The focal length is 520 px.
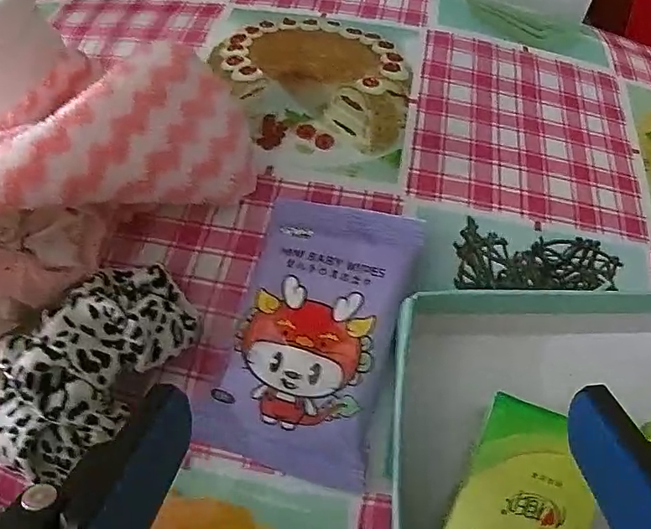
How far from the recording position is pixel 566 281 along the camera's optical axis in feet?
0.651

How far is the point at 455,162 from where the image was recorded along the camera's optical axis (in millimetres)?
226

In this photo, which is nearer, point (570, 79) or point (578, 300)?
point (578, 300)

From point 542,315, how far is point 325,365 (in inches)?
3.10

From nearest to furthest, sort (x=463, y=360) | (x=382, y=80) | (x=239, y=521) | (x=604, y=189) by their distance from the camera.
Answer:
(x=239, y=521)
(x=463, y=360)
(x=604, y=189)
(x=382, y=80)

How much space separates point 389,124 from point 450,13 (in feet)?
0.341

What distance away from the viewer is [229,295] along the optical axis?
19.5 centimetres

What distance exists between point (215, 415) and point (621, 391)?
0.151 m

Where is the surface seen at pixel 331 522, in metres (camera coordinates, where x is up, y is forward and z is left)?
(-0.085, 0.154, -0.001)

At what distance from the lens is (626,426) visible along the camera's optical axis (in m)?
0.086

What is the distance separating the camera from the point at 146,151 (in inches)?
6.58

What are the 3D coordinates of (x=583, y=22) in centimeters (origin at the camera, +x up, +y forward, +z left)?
(18.9, 33.1, -19.6)

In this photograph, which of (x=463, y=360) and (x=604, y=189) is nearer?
(x=463, y=360)

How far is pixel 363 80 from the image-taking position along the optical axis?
251 mm

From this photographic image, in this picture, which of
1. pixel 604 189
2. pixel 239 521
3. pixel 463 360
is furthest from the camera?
pixel 604 189

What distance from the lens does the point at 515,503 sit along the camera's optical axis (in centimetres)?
13.2

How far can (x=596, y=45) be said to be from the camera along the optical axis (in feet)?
0.900

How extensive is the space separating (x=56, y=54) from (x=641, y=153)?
286 mm

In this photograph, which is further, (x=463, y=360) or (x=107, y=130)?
(x=463, y=360)

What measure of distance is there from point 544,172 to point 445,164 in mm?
49

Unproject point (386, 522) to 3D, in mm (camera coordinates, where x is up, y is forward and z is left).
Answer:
(-86, 154, -18)

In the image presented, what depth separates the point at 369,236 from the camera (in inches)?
7.57

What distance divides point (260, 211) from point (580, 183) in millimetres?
150
